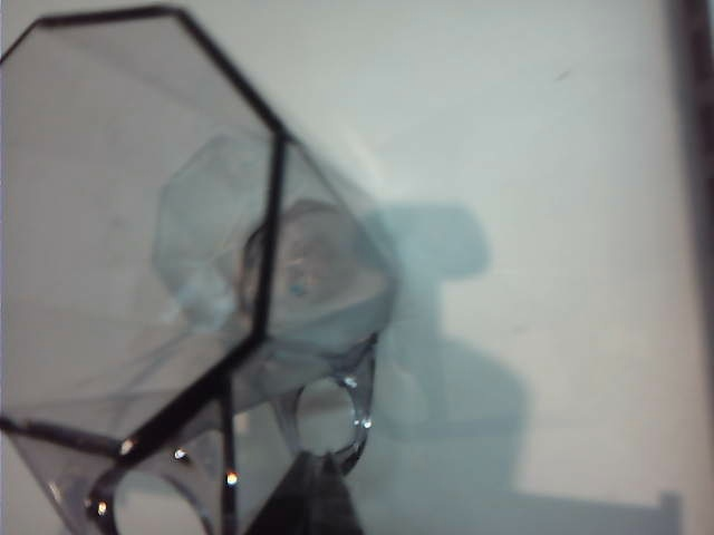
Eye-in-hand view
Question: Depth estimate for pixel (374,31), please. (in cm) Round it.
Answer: The depth is 19 cm.

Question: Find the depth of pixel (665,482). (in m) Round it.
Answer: Somewhere near 0.15 m.

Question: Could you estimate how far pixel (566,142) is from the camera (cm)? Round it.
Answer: Its depth is about 17 cm.

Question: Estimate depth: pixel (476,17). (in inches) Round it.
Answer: Somewhere near 7 in.

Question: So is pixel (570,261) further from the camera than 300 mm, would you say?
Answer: No

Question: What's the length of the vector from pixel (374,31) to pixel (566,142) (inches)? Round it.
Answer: Straight line: 3 in.

